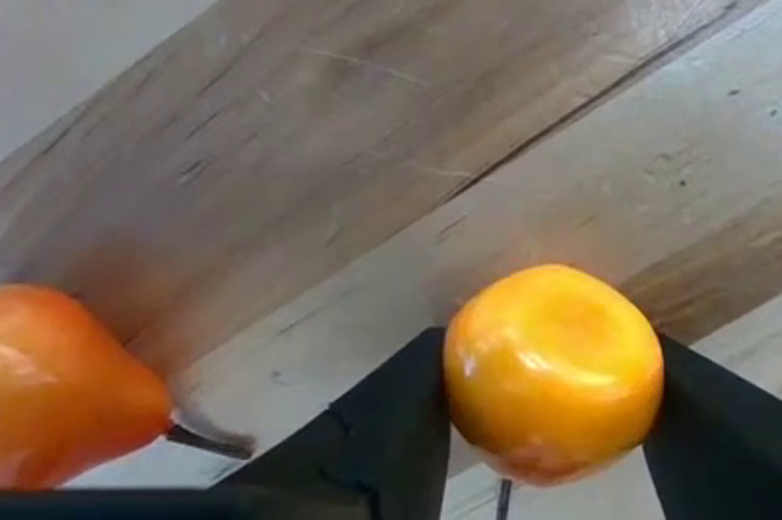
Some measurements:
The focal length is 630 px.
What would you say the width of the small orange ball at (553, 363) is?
~3.1 cm
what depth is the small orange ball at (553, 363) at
~8.6 cm
